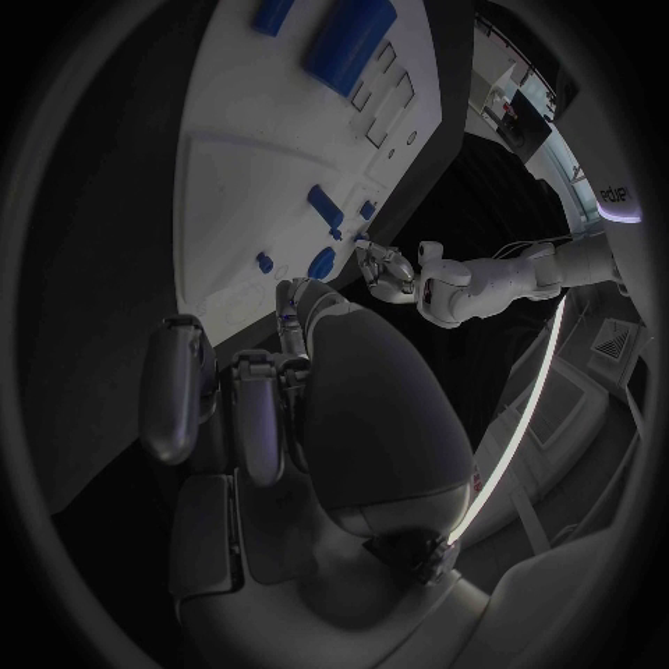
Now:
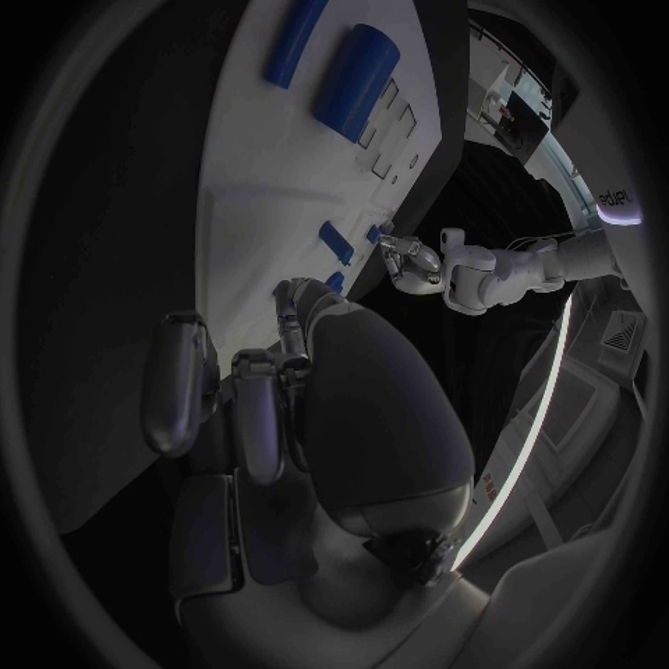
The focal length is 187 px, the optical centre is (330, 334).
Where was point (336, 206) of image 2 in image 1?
[327, 170]
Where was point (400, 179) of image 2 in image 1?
[397, 154]
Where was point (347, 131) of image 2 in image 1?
[339, 84]
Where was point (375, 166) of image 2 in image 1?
[370, 131]
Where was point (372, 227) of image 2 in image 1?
[366, 203]
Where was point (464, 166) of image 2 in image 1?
[464, 158]
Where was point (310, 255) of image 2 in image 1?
[298, 221]
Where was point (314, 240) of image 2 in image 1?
[302, 204]
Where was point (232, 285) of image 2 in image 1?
[210, 242]
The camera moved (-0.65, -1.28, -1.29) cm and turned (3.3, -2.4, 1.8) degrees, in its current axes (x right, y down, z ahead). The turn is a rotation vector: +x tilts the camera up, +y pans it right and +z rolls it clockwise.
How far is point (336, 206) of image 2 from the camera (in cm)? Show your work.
Same point in image 1: (327, 170)
Lens distortion: too large to triangulate
Depth by eye ≈ 17.3 cm
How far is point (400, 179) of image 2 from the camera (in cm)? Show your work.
Same point in image 1: (397, 154)
Lens distortion: too large to triangulate
Depth by eye ≈ 24.7 cm
